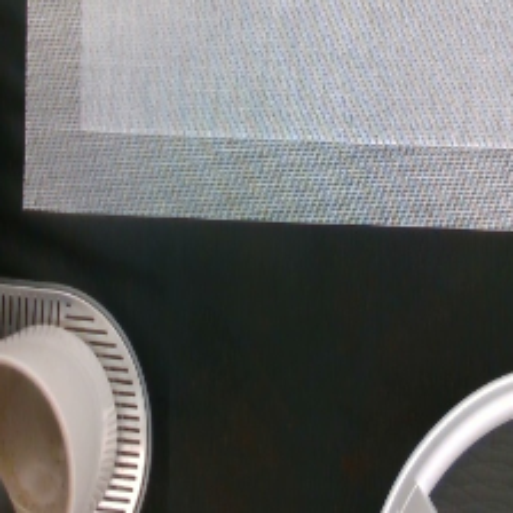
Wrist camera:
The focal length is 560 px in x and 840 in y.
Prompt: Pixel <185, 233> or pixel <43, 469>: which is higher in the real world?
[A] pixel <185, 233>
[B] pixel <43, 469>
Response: B

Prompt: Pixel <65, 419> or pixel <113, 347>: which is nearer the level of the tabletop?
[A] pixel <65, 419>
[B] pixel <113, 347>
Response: B

